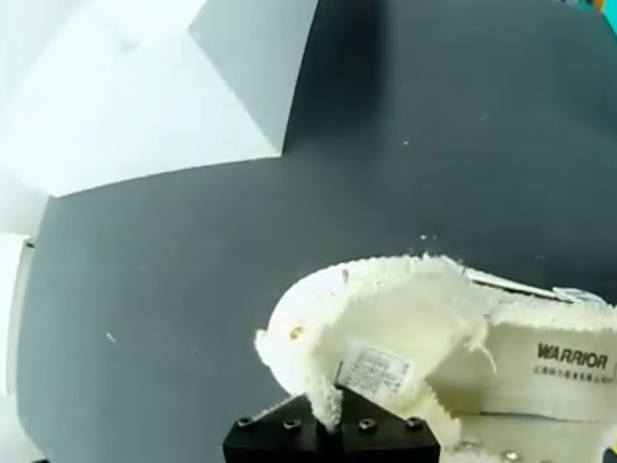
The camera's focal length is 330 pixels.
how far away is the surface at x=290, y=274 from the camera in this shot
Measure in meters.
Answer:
It's about 0.232 m away.
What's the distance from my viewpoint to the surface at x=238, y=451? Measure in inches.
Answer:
Roughly 2.7 in.
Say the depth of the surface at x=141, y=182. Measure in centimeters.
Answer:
31.9 cm or so.
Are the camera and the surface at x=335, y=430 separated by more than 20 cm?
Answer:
No.
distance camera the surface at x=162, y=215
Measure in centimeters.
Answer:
29.3 cm or so.
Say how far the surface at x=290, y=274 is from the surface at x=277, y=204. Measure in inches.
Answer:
My estimate is 2.3 in.
